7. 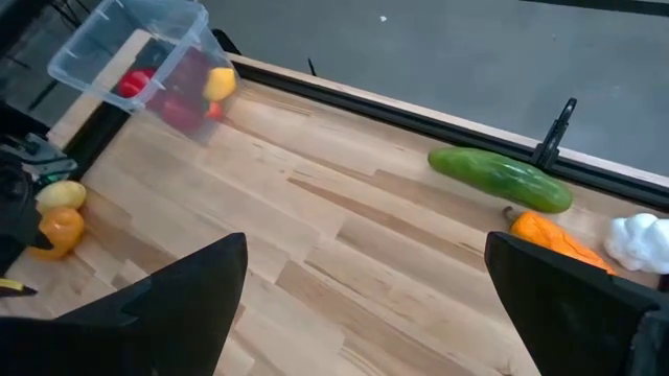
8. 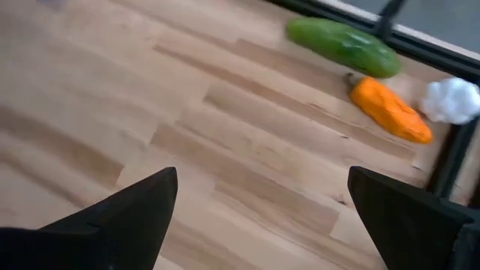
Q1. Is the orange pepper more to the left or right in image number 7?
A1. left

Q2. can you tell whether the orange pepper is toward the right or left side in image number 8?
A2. right

